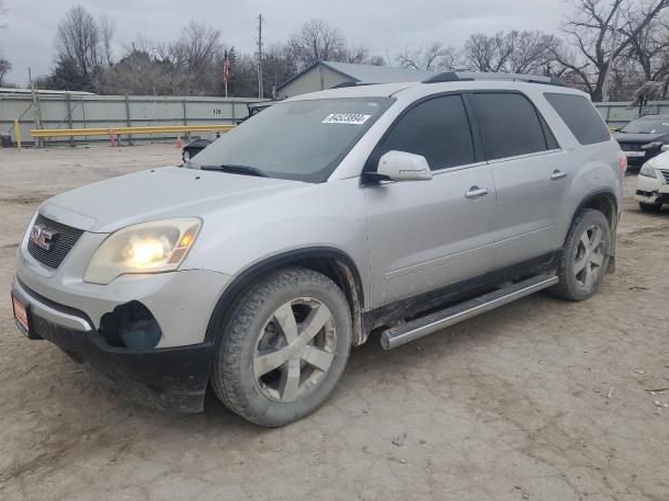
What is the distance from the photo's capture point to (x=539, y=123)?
4.33 metres

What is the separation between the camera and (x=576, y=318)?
452cm

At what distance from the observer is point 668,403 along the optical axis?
320 centimetres

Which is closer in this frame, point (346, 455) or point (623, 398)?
point (346, 455)

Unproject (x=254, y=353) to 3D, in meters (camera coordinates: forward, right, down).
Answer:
(2.72, -0.38, 0.50)

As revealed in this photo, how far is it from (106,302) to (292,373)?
976mm

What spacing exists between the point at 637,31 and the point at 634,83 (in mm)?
4244

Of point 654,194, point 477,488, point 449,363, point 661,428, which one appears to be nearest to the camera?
point 477,488

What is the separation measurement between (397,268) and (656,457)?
1.57m

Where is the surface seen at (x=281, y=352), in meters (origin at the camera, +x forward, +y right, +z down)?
(2.82, -0.27, 0.51)

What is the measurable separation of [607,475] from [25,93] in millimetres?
28523

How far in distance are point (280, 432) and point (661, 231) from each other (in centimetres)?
728

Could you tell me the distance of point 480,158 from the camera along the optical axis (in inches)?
149

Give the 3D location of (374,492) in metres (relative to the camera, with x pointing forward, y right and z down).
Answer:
(2.43, 0.17, 1.04)

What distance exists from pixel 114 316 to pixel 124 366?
0.23 meters

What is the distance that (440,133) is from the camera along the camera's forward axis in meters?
3.62

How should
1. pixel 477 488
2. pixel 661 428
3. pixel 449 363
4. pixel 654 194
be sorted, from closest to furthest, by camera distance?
pixel 477 488, pixel 661 428, pixel 449 363, pixel 654 194

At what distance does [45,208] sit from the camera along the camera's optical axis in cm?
311

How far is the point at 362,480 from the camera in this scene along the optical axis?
2.51m

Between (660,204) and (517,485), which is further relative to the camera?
(660,204)

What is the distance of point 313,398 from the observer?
3.02 metres

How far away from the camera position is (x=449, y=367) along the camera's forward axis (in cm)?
363
